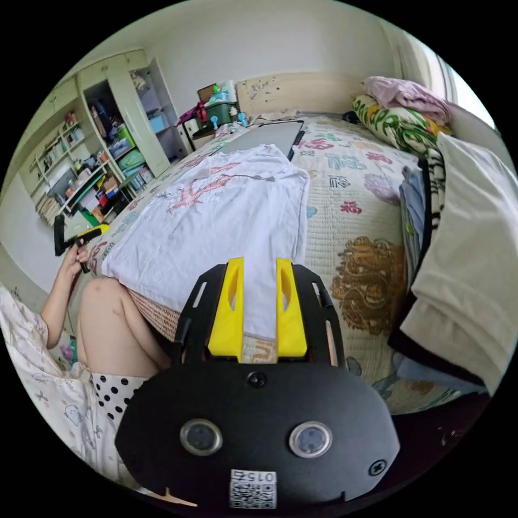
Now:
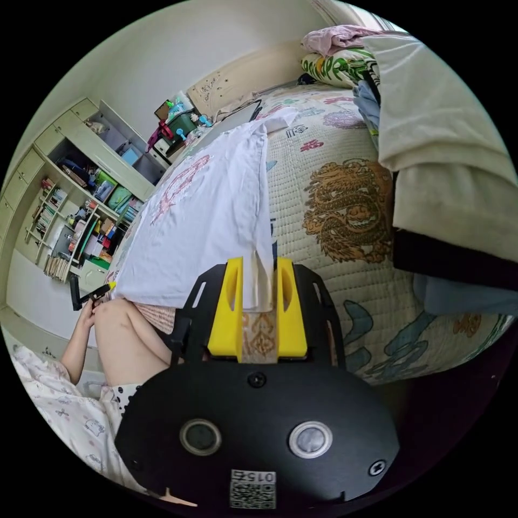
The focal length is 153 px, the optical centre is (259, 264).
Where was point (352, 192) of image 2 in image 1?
[374, 273]
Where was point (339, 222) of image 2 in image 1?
[359, 296]
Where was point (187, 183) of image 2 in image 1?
[219, 186]
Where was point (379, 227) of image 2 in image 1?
[384, 308]
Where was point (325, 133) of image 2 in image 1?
[364, 199]
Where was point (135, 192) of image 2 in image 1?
[149, 161]
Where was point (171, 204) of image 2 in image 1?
[197, 201]
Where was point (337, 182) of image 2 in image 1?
[366, 259]
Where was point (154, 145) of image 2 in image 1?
[184, 123]
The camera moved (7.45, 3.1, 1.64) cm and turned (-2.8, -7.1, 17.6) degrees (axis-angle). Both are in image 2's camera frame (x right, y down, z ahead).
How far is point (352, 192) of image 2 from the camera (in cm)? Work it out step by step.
Match in image 1: (374, 273)
Lens distortion: too large to triangulate
Depth ≈ 14.4 cm
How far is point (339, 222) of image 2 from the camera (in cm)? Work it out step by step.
Match in image 1: (359, 296)
Lens distortion: too large to triangulate
Depth ≈ 14.1 cm
